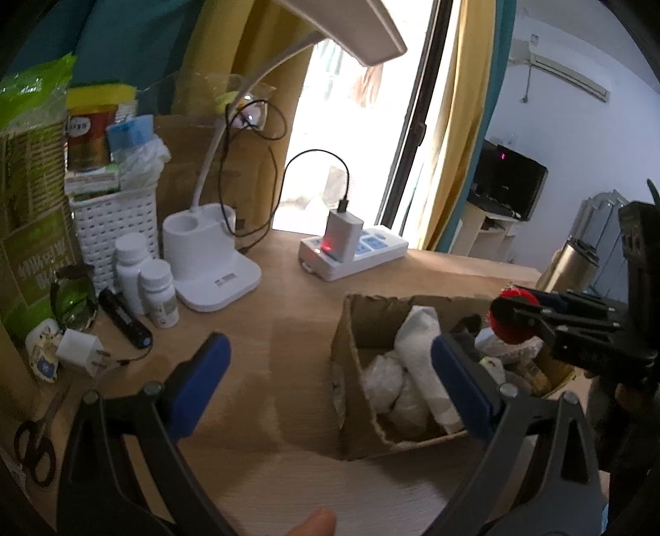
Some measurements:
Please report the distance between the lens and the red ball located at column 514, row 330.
The red ball located at column 514, row 330 is at a depth of 14.9 cm.
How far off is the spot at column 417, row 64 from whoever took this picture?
From the look of it, the spot at column 417, row 64 is 87.8 cm from the camera.
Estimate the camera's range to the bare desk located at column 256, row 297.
From the look of it, the bare desk located at column 256, row 297 is 27.3 cm from the camera.
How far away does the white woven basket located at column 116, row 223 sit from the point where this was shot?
The camera sees the white woven basket located at column 116, row 223 at a depth of 17.5 cm.
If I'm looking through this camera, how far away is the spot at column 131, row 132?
Measured from the camera, the spot at column 131, row 132 is 15.1 cm away.
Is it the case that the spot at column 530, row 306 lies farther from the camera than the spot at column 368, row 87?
nope
